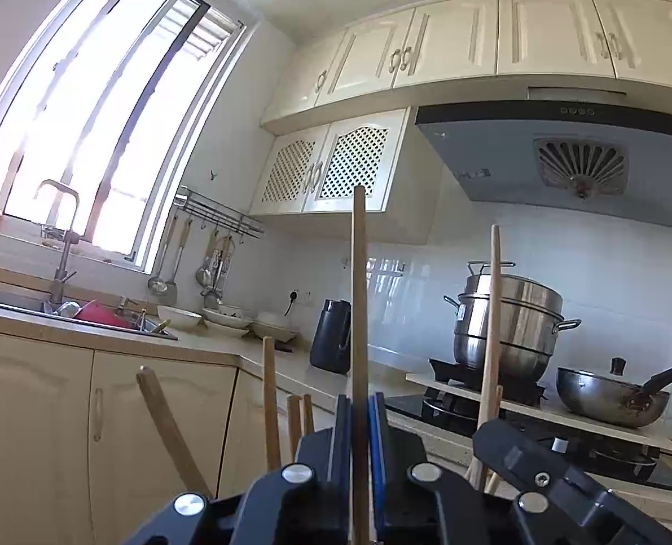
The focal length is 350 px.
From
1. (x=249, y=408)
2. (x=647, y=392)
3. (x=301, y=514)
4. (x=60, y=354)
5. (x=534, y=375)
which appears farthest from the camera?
(x=249, y=408)

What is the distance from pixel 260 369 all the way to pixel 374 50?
1.236 m

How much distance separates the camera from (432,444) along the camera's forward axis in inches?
21.31

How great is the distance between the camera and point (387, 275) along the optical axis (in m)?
1.383

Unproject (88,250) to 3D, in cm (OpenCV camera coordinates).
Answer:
(-92.9, -11.5, 106.6)

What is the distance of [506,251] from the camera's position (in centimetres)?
109.9

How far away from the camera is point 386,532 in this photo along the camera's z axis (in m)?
0.056

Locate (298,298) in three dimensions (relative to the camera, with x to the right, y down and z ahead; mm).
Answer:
(-179, 124, 1640)

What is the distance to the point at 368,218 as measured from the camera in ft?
3.881

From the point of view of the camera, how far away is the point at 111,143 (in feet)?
3.633

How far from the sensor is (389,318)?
1.332 m

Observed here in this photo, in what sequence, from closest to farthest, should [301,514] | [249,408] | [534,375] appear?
[301,514] → [534,375] → [249,408]

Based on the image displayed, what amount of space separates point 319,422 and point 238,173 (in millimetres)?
1166

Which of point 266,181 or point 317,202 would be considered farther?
point 266,181

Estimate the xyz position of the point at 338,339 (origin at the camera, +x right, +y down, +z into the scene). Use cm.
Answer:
(0.6, 20.5, 105.8)

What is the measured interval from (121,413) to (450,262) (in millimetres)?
1151

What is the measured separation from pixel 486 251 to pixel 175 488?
4.122 feet

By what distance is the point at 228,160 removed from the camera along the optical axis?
143.6cm

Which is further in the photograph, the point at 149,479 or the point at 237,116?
the point at 237,116

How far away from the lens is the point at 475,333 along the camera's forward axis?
0.742m

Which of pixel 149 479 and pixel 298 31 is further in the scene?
pixel 298 31

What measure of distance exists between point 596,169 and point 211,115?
1443 millimetres

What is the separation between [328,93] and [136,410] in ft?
4.173
